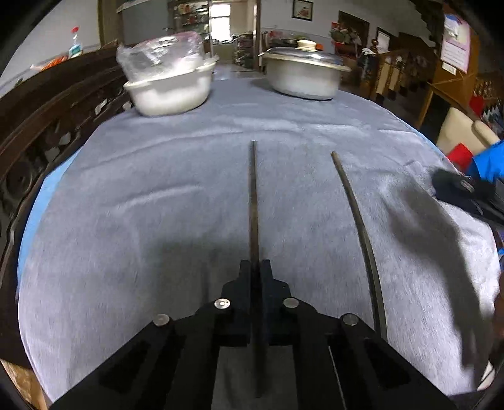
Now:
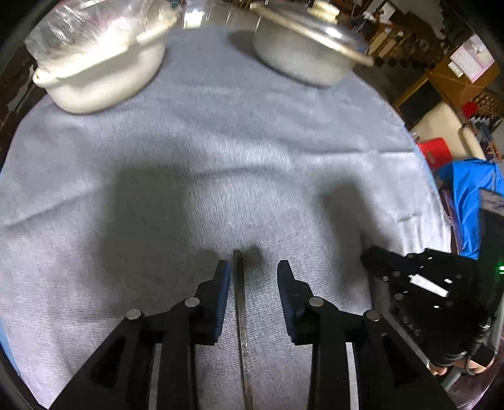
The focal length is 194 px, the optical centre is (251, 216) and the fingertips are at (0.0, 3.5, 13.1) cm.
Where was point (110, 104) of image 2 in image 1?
[178, 110]
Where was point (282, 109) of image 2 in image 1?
[291, 109]
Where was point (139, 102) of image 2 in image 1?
[196, 111]
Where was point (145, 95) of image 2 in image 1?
[200, 108]
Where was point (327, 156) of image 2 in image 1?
[325, 125]
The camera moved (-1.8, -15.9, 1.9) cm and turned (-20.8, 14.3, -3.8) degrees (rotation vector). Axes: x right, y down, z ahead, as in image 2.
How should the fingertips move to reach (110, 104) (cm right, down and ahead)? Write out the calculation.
Match in image 1: (178, 110)
Lens distortion: too large to triangulate
Depth ≈ 14.3 cm
Right of the camera ≈ -15.5 cm
Down from the camera ≈ -12.3 cm
Offset = (right, down, depth) − fingertips = (-15.5, -12.3, 14.3) − (0.0, 3.5, 13.1) = (-15.5, -15.8, 1.2) cm
Between the fingers? no
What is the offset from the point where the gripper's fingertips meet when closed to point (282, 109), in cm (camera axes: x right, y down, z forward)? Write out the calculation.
Match in image 1: (291, 109)
Lens distortion: too large to triangulate
Depth ≈ 21.5 cm
Right of the camera ≈ 3.9 cm
Down from the camera ≈ -13.5 cm
Offset = (right, down, depth) − fingertips = (3.9, -13.5, 21.5) − (0.0, 3.5, 13.1) = (3.9, -17.0, 8.4) cm
Between the fingers? no
